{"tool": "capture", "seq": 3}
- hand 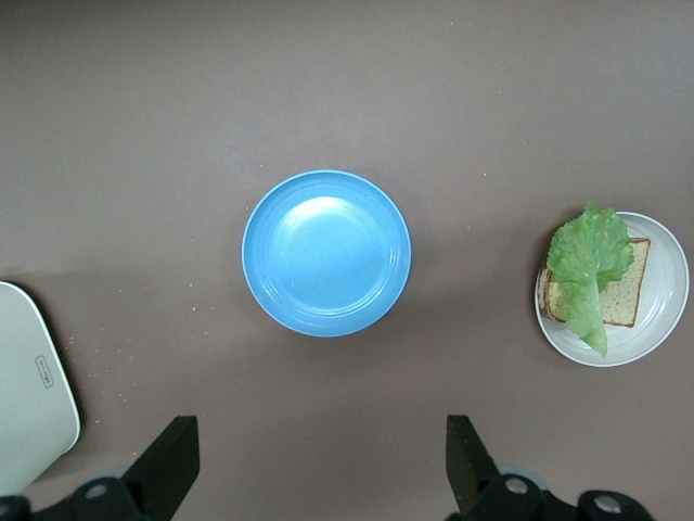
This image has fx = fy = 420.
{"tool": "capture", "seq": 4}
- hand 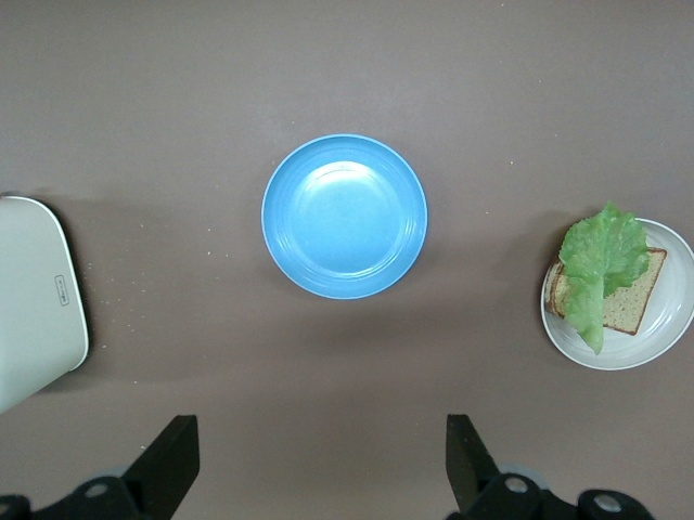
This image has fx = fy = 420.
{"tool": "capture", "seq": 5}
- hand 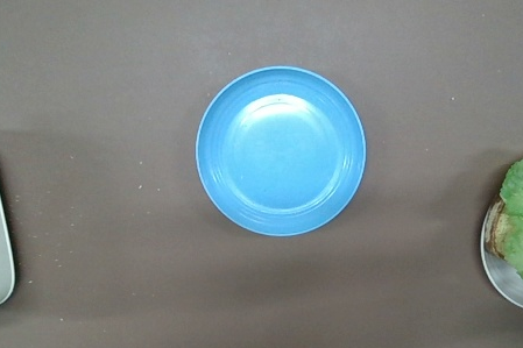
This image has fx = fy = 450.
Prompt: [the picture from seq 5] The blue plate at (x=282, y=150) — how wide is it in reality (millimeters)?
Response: 199

